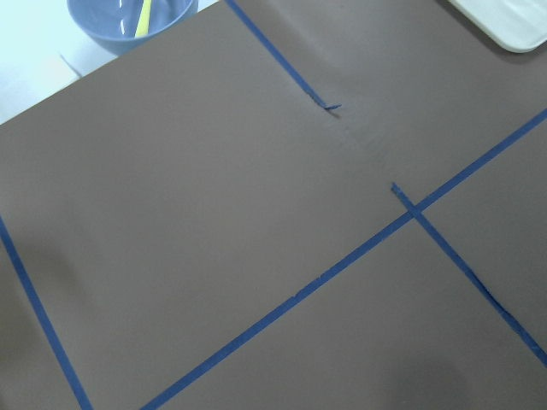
the spot at pixel (331,120) z-depth	20 in
the spot at pixel (356,252) z-depth	17 in
the spot at pixel (108,289) z-depth	17 in
the spot at pixel (96,287) z-depth	17 in
the spot at pixel (371,284) z-depth	17 in
the spot at pixel (176,345) z-depth	16 in
the spot at pixel (464,132) distance from viewpoint	19 in
Euclidean the spot at pixel (108,289)–the spot at pixel (371,284)	11 in
